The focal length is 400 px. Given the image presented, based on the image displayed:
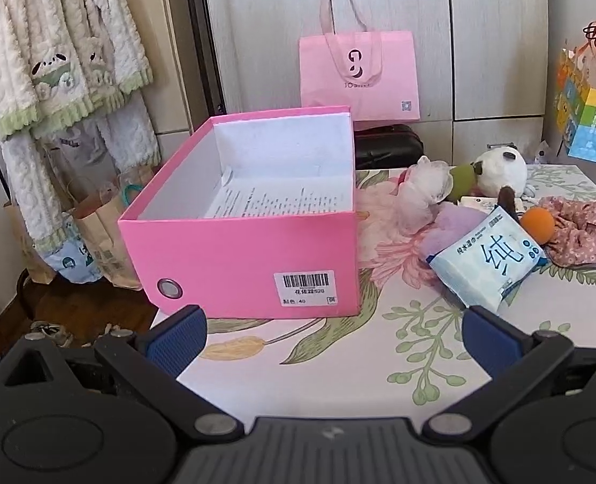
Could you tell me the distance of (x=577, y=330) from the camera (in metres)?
0.28

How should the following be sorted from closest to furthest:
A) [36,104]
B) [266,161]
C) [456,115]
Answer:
[266,161], [36,104], [456,115]

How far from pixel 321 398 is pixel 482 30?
115.5cm

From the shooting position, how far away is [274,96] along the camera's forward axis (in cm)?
114.0

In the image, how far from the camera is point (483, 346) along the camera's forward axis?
115 mm

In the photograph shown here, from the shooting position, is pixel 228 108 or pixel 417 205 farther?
pixel 228 108

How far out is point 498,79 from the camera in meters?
1.07

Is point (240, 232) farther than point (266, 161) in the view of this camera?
No

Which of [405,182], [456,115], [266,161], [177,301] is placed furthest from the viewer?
[456,115]

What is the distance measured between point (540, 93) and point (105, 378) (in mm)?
1402

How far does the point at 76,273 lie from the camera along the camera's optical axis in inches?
49.71

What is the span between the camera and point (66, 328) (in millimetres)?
1296

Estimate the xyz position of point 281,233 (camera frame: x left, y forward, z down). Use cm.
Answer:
(1.3, 30.4, -0.7)

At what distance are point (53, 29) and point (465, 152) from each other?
129.5 cm

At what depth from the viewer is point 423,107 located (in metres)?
1.14

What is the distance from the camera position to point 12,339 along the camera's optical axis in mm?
1245

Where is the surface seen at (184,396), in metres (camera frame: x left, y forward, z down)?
(0.022, 0.071, 0.030)

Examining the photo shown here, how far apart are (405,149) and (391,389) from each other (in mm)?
825

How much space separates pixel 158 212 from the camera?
396 mm

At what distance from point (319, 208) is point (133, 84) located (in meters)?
0.88

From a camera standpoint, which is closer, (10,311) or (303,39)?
(303,39)

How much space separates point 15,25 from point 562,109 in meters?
1.42

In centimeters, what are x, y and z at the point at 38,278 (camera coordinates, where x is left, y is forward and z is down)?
(103.7, 134.3, 16.2)
